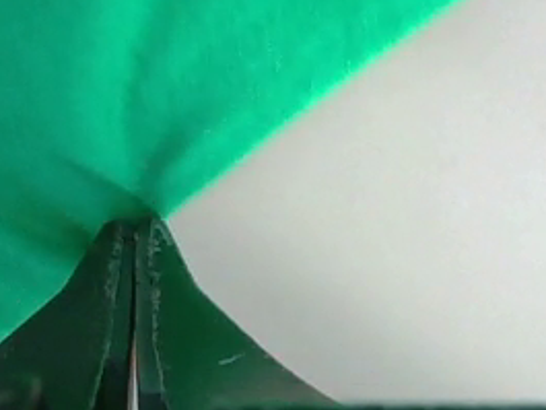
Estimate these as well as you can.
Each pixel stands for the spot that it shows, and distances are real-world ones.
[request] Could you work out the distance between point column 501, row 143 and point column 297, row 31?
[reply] 5.7 cm
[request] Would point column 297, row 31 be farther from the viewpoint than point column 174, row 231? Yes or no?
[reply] no
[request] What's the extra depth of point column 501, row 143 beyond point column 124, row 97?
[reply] 3.6 cm
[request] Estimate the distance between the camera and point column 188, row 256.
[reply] 17.2 cm
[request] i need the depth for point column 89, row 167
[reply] 13.4 cm
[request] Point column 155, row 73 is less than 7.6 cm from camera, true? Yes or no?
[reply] no
